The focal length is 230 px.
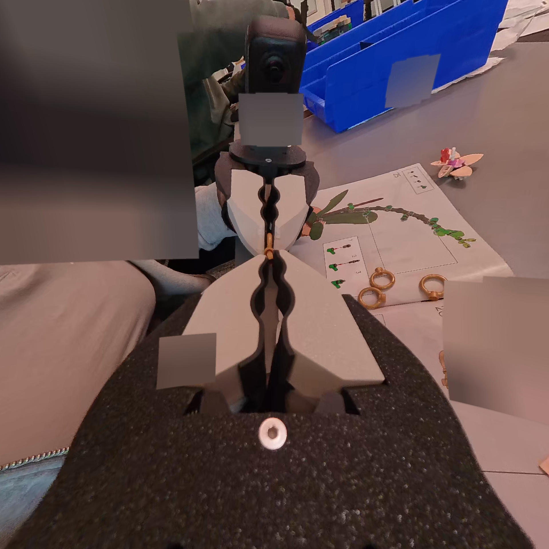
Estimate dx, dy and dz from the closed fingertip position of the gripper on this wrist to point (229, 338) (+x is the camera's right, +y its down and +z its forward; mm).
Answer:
(-13, 32, -68)

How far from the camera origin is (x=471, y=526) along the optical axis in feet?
0.125

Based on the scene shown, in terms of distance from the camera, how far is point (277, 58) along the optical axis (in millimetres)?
171

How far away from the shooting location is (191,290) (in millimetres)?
364

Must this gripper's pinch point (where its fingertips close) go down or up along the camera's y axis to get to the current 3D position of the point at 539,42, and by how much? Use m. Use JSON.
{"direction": "up", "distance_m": 0.375}

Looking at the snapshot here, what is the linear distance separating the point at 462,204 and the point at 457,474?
0.829 feet

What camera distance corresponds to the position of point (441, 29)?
34.3 centimetres

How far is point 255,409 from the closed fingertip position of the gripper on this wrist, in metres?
0.112

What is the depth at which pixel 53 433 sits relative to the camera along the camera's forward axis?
0.164 metres

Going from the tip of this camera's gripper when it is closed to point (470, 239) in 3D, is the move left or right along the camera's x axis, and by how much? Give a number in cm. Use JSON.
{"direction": "right", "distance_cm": 16.6}

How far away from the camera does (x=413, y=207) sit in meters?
0.244

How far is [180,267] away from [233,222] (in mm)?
266

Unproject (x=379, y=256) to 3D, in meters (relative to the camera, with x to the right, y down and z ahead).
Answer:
(0.100, -0.017, 0.218)

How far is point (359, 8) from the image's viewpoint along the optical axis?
3.755 ft

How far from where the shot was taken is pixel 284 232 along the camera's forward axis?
0.157 m

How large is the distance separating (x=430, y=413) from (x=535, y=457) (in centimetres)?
11.3

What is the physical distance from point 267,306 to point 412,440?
180mm

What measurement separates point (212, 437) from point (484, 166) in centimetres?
34.1

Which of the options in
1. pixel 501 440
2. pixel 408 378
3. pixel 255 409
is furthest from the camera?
pixel 255 409

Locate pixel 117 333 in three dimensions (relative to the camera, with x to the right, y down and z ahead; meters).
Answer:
(-0.160, 0.060, 0.235)

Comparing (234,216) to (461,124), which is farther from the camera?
(461,124)

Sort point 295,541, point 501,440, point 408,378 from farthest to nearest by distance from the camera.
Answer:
point 501,440 > point 408,378 > point 295,541

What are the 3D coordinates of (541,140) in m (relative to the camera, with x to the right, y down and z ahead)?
(0.278, -0.139, 0.240)

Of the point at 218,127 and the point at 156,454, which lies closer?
the point at 156,454

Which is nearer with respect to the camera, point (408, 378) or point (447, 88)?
point (408, 378)

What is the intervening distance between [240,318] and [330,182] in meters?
0.310

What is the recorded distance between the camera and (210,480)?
0.140 feet
